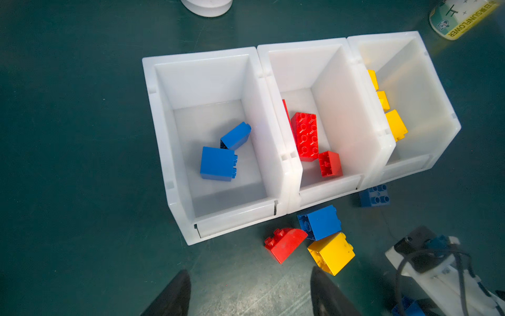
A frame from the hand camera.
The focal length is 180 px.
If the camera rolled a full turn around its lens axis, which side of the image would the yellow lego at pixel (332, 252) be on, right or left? Right.
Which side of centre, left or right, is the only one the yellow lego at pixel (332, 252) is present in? Right.
